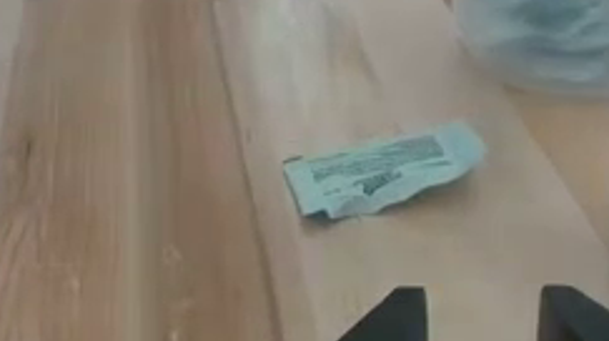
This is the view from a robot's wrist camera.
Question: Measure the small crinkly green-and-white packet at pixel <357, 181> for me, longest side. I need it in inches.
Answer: Roughly 2.6 inches

